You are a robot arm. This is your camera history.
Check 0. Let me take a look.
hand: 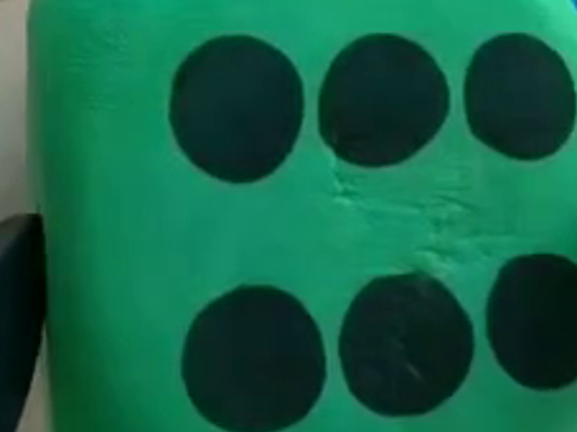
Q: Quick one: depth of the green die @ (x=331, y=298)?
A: Somewhere near 9.8 centimetres.
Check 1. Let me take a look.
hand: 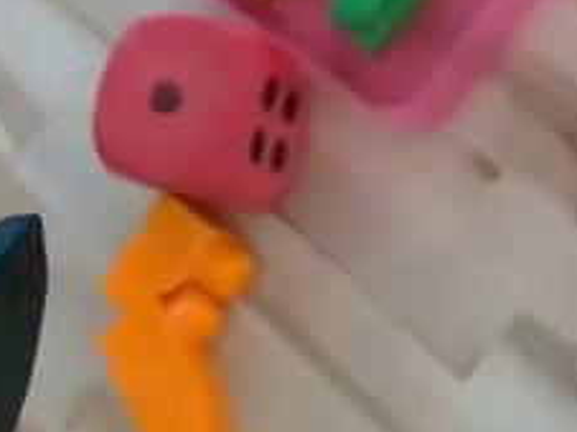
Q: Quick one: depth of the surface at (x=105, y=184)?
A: Close to 47.9 centimetres.
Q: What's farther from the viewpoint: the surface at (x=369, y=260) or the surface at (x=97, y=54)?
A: The surface at (x=97, y=54) is further.
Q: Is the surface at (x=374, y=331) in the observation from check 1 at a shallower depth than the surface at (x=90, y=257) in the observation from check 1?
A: Yes
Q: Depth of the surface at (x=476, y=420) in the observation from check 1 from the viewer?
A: 38.2 centimetres from the camera.
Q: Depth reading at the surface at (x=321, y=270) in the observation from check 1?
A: Estimated at 42.1 centimetres.
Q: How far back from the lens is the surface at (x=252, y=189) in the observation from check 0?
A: Somewhere near 9.6 centimetres.
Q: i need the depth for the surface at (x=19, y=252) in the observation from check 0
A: Approximately 9.5 centimetres.
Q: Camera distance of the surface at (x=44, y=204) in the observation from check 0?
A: Around 9.7 centimetres.
